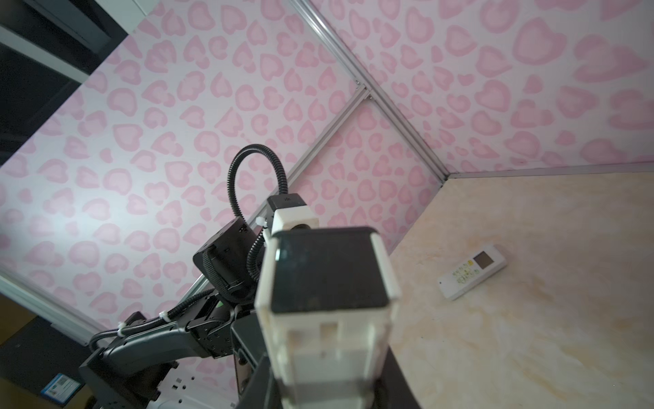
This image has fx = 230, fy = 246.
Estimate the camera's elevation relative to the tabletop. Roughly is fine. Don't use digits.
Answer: Four hundred eleven millimetres
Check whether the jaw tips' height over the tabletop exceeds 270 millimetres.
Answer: Yes
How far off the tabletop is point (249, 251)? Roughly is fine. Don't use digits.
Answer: Three hundred eighty-five millimetres
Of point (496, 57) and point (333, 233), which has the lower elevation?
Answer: Point (496, 57)
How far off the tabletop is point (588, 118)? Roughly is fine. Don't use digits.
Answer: Eighty-five millimetres
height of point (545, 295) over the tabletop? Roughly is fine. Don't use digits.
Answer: Zero millimetres
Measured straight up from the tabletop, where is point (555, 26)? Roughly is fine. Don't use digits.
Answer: Two hundred fifty millimetres
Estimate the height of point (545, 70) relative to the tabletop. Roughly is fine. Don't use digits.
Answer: One hundred ninety-four millimetres
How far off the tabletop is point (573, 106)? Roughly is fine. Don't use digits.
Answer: One hundred sixteen millimetres
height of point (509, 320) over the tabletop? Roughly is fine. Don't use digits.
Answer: Zero millimetres
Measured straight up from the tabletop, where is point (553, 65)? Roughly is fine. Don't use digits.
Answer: One hundred ninety-seven millimetres
